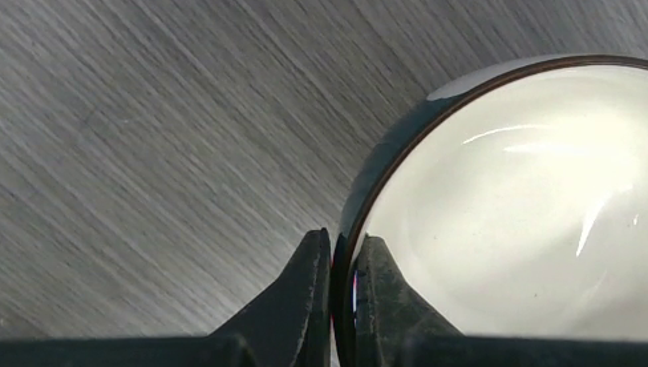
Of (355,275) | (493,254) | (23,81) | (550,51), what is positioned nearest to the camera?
(355,275)

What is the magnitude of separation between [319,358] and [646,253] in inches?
5.02

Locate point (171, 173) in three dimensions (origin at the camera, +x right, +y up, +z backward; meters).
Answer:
(-0.052, 0.003, -0.200)

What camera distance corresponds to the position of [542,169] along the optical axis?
156mm

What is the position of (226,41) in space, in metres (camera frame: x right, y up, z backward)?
(-0.032, 0.046, -0.190)

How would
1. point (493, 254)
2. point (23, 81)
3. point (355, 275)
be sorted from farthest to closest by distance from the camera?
point (23, 81)
point (493, 254)
point (355, 275)

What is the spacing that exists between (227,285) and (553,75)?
5.43 inches

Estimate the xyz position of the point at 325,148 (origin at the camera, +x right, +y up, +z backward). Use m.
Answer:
(0.001, 0.013, -0.206)

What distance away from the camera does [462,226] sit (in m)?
0.160

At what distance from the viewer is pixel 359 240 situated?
0.416 ft

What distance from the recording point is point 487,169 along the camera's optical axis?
0.509 feet

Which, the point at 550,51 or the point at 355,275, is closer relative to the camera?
the point at 355,275

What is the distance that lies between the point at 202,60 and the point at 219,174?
0.130 feet

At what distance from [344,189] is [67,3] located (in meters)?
0.109

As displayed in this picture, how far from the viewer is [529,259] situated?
0.165 m

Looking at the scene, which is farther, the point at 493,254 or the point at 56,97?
the point at 56,97

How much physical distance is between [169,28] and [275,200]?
68mm

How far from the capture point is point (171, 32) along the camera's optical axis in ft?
0.610

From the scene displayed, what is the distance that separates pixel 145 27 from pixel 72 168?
0.053m

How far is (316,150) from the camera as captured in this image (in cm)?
20.5

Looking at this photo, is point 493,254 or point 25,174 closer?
point 493,254

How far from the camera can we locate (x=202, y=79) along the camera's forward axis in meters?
0.192

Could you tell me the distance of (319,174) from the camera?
208 millimetres
